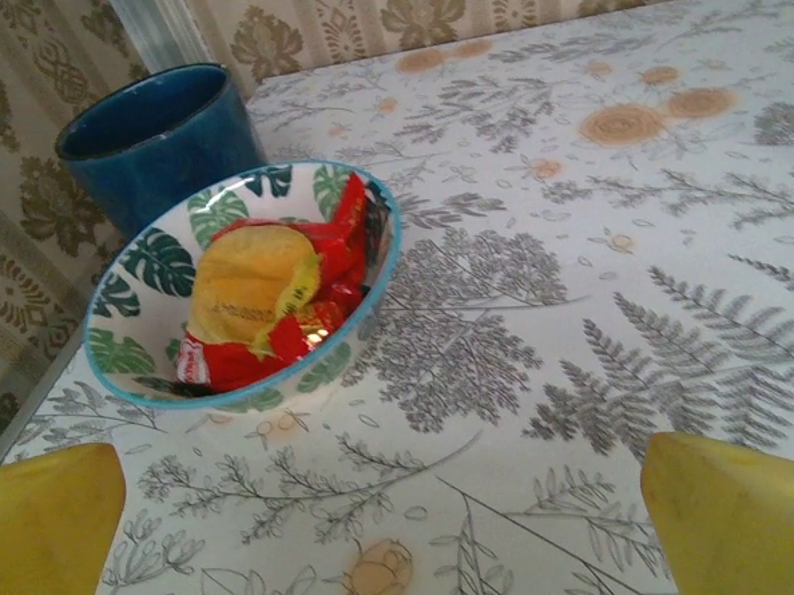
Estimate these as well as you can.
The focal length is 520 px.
How distant is the blue mug from the gripper fingertips? No need to be exact. Answer: The blue mug is located 177 mm from the end effector's fingertips.
For the bowl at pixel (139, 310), what's the left/right correction for the gripper? No need to be exact. Answer: Lining my fingers up with the bowl takes a sideways move of 96 mm left.
Looking down the gripper's axis, how far ahead of the tips is the bowl? No need to be exact. Answer: In the gripper's forward direction, the gap from the tips to the bowl measures 113 mm.
